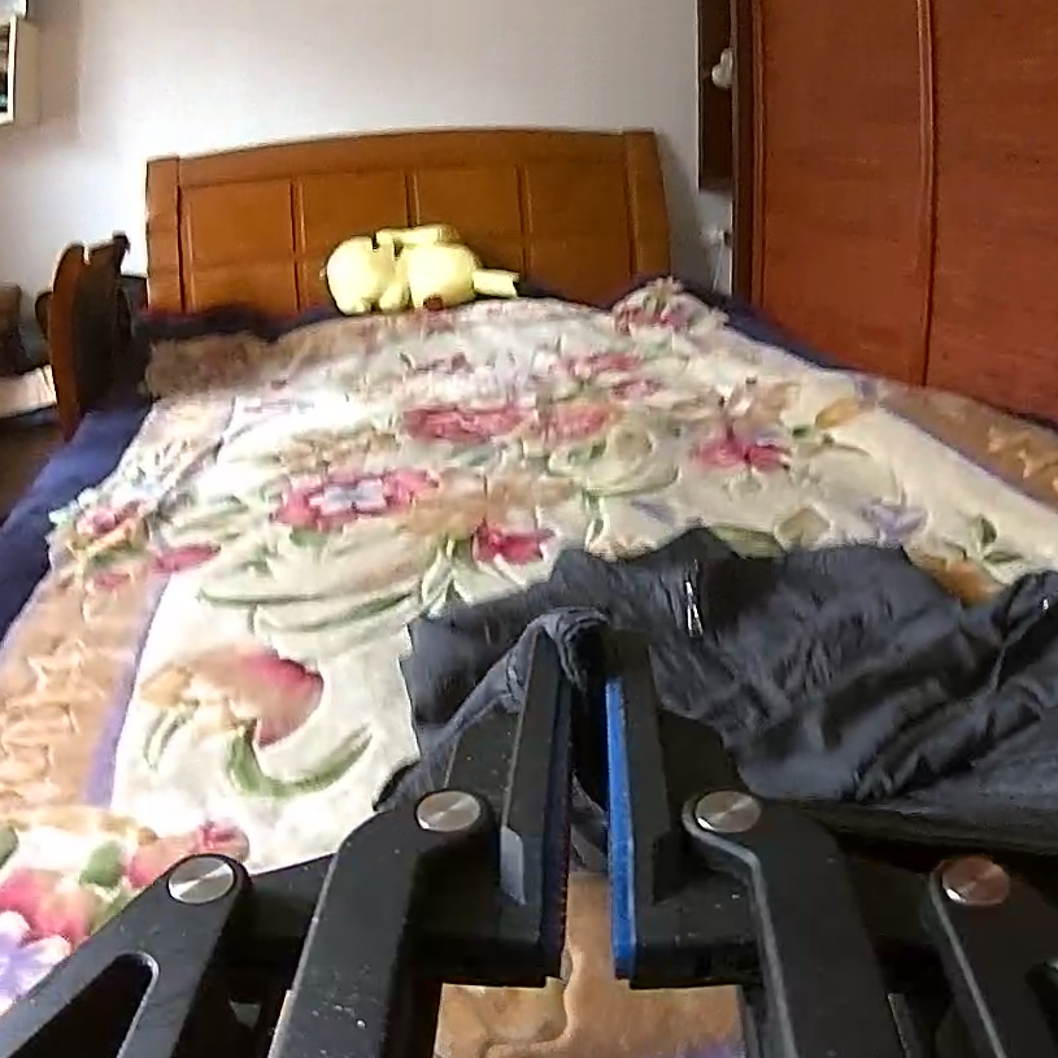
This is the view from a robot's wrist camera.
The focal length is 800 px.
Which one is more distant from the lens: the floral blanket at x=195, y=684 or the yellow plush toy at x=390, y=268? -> The yellow plush toy
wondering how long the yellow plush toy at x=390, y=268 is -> 35.7 centimeters
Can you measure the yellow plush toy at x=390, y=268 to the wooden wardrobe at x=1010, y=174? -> 130.2 centimeters
